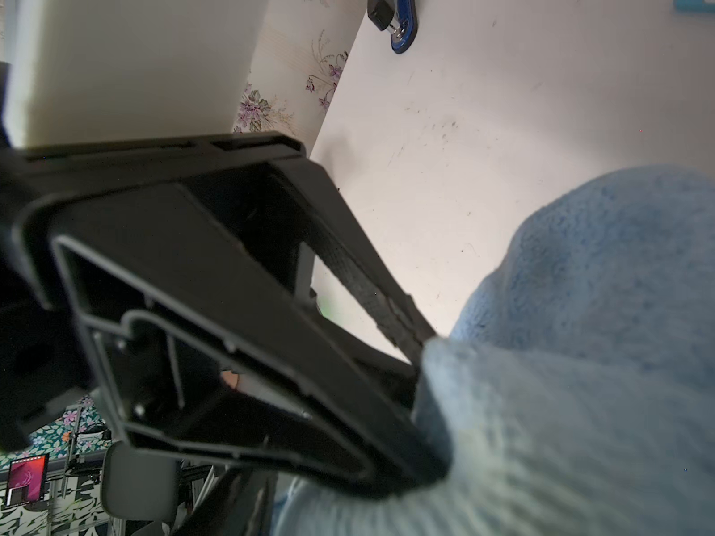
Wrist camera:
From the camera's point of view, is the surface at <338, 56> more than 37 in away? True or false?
false
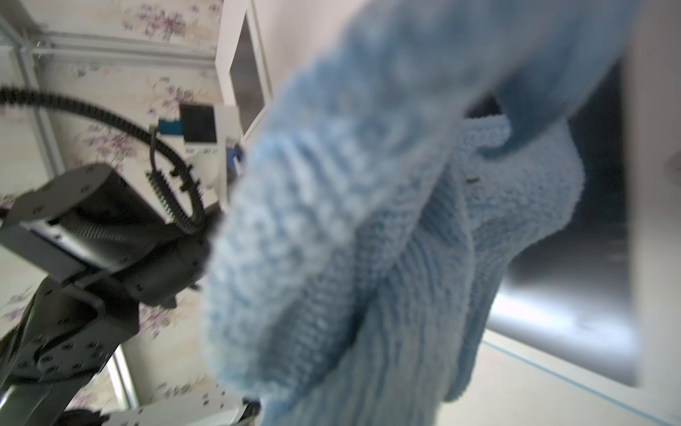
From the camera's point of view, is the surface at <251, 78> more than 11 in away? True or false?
true
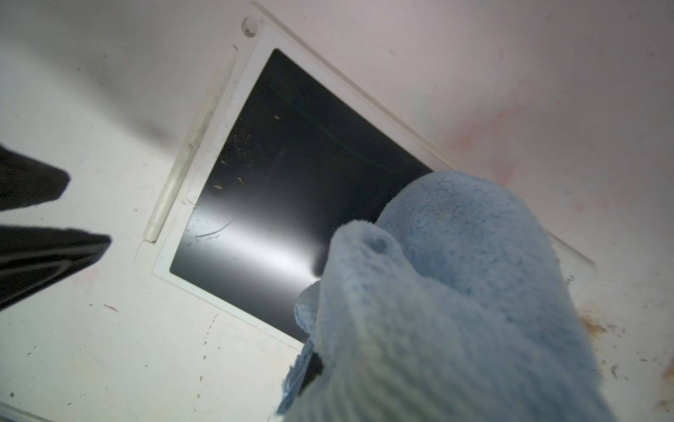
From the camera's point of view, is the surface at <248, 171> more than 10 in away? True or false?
false
